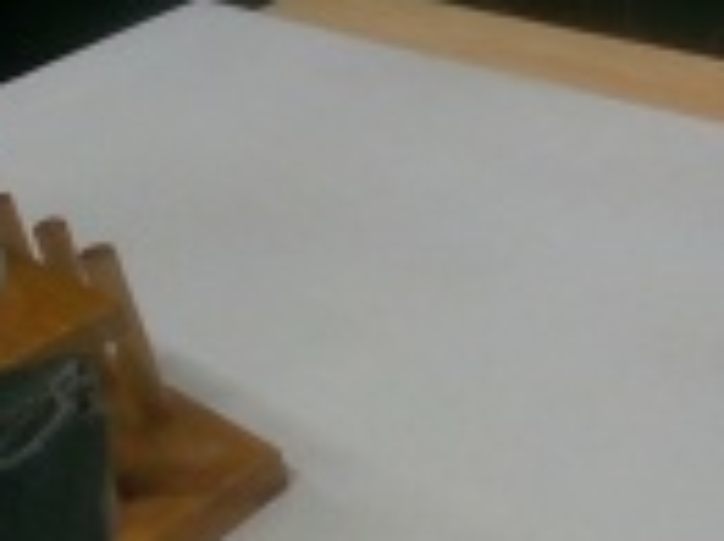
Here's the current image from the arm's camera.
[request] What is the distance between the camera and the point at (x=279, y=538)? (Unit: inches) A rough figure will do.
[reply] approx. 14 inches
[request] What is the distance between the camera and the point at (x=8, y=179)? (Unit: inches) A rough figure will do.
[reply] approx. 23 inches
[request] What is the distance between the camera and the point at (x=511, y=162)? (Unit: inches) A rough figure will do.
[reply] approx. 20 inches
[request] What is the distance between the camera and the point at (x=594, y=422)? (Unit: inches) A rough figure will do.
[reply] approx. 14 inches
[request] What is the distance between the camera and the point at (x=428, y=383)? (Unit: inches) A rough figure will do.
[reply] approx. 15 inches
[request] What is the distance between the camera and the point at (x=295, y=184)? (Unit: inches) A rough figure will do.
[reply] approx. 21 inches
